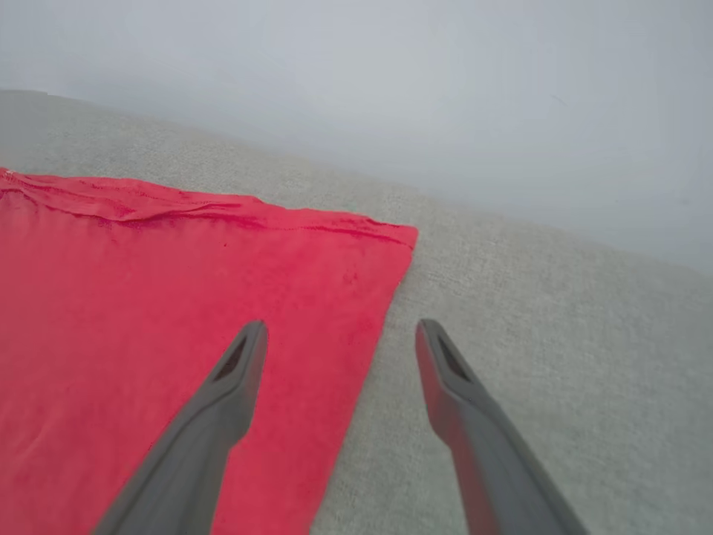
From where this photo was taken, how far away is the garment at (117, 334) in inches? Roughly is fine. Reply in plain English. Estimated at 9 inches.
Is the spot at (164, 379) nearer than 20 inches to the camera or not? Yes or no? yes
For this image, is the camera closer to the spot at (323, 505) or not, when compared with the spot at (90, 359)? Yes or no? yes
